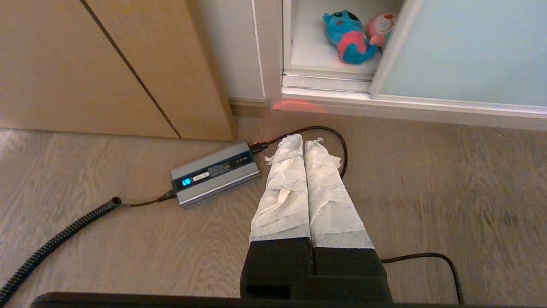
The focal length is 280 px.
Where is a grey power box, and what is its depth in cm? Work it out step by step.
Pixel: (215, 173)
Edge pixels: (174, 191), (253, 159)
Apparent span = √((253 - 174)² + (191 - 159)²) = 85 px
True span ≈ 21.7 cm
Distance = focal length × true span / apparent span = 280 × 21.7 / 85 = 71.5 cm
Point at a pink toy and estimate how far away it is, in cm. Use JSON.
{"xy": [380, 25], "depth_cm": 79.0}
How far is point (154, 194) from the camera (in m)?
0.76
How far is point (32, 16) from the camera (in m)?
0.45
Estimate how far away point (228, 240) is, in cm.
70.3
